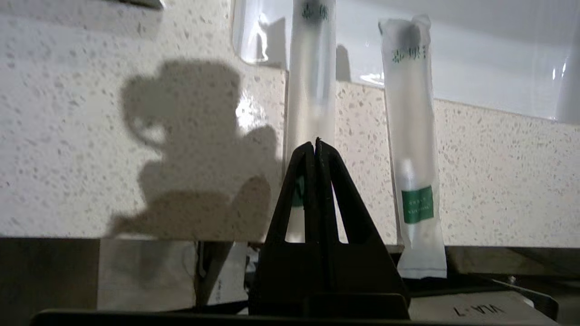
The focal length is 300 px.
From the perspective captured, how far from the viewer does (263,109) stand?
20.8 cm

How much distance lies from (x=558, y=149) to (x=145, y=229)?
0.380 metres

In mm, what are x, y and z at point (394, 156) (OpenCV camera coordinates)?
(84, -7, 237)

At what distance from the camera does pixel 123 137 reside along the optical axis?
0.618 ft

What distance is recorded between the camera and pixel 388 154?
0.783 ft

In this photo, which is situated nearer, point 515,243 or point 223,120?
point 223,120

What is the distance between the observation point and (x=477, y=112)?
25.4 centimetres

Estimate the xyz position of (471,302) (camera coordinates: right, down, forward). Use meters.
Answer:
(0.201, 0.151, 0.323)

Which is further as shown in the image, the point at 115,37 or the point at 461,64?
the point at 461,64

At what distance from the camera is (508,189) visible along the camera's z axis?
0.911 feet

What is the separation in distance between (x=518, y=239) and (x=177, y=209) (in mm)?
320

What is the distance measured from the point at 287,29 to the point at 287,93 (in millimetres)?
44

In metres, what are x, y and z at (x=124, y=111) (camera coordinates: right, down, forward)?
(-0.105, -0.035, 0.186)

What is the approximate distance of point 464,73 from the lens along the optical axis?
15.55 inches

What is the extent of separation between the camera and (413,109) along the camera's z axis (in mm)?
225

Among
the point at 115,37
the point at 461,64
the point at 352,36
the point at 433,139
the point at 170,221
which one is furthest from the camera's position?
the point at 461,64

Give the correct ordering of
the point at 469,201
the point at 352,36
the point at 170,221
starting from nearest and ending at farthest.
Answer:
1. the point at 170,221
2. the point at 469,201
3. the point at 352,36

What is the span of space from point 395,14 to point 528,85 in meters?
0.229

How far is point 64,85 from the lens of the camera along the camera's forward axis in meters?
0.176

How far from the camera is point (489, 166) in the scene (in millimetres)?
268

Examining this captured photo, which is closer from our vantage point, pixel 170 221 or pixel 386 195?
pixel 170 221

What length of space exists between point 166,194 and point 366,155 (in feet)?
0.497
